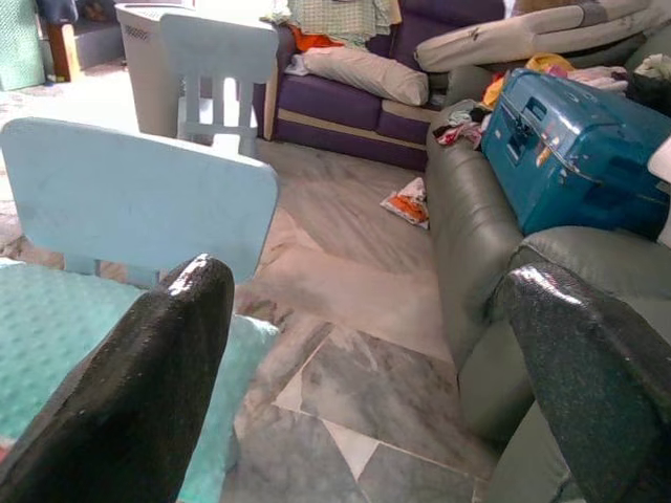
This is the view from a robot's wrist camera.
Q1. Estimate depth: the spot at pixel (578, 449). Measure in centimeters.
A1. 7.7 cm

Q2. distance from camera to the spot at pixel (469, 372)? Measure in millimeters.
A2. 1063 mm

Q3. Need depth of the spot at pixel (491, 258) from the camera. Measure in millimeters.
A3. 963 mm

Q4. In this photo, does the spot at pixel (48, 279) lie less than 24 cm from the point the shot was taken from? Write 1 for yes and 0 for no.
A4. 0

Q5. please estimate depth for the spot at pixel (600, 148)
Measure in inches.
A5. 32.1 in

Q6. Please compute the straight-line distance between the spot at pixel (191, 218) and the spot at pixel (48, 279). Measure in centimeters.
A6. 20.5 cm

